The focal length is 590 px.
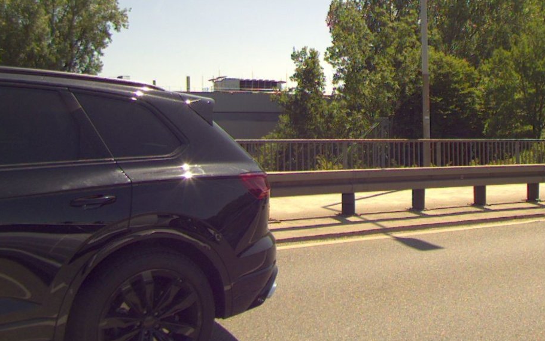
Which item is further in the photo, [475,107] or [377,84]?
[377,84]

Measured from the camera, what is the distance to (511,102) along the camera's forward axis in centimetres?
4250

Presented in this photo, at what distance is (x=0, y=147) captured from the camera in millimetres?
2916

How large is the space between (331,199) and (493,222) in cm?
257

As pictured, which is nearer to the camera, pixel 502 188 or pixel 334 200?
pixel 334 200

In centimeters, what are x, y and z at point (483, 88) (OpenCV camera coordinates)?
(1577, -588, 4284)

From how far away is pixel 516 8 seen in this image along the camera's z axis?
6196cm

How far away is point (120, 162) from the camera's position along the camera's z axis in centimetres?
321

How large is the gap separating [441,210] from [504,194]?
222 cm

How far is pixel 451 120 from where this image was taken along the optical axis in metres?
47.0

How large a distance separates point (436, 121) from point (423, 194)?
3739 centimetres

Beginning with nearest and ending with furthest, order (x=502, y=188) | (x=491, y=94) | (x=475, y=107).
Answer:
(x=502, y=188), (x=491, y=94), (x=475, y=107)

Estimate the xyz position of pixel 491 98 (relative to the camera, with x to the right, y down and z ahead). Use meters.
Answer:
(16.98, -5.35, 44.53)

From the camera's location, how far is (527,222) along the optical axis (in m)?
8.42

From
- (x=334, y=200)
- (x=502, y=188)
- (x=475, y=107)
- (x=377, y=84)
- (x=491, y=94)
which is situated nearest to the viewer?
(x=334, y=200)

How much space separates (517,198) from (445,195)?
118 centimetres

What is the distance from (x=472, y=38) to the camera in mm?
70641

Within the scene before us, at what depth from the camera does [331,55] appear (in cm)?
4317

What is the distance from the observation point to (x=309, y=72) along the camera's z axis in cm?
4345

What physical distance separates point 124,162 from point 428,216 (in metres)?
5.97

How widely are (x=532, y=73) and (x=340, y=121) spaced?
15.7m

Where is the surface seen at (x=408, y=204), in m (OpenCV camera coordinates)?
(2.11, 0.50, 9.09)
